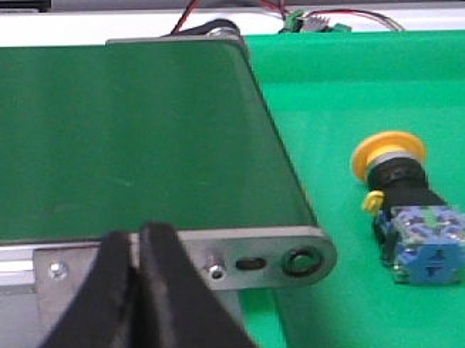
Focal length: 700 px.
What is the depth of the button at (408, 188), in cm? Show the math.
True span ≈ 8.5 cm
Edges: (389, 131), (441, 285)
Span in the image = √((441 − 389)² + (285 − 131)²) = 163 px
Distance from the camera = focal length × true span / span in the image = 700 × 8.5 / 163 = 36.5 cm
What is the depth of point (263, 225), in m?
0.269
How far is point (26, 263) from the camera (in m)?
0.263
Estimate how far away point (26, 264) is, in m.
0.263
